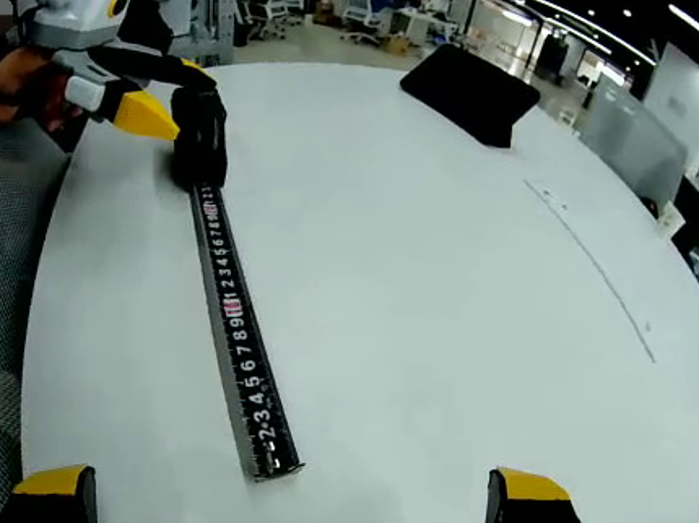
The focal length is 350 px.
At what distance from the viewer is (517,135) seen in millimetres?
585

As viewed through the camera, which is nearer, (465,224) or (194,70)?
(194,70)

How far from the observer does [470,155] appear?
1.465 feet

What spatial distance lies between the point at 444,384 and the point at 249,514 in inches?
5.56

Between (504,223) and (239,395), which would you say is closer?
(239,395)

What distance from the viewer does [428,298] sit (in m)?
0.253

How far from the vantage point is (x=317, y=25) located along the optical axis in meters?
3.873

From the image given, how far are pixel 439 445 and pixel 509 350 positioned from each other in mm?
100

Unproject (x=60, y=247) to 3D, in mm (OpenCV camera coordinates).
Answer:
(-231, -19, 209)

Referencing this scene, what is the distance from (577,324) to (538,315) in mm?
58

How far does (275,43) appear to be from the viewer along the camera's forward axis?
3.104 m

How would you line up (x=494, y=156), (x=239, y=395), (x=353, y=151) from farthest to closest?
(x=494, y=156)
(x=353, y=151)
(x=239, y=395)

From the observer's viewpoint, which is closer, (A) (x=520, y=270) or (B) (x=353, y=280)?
(B) (x=353, y=280)

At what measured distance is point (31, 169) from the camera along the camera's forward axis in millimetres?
249

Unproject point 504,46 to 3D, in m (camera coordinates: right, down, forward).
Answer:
(2.431, -3.218, 4.031)

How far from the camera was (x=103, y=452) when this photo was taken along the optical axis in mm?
128

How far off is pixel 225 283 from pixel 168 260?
0.054 m

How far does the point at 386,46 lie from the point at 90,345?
13.943 ft

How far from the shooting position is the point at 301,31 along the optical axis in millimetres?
3580

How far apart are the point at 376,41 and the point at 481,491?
4443mm

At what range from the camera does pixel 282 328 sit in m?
0.208

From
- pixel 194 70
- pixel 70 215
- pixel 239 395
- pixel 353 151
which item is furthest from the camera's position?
pixel 353 151

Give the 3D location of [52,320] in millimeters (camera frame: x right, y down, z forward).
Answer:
(-200, 35, 168)
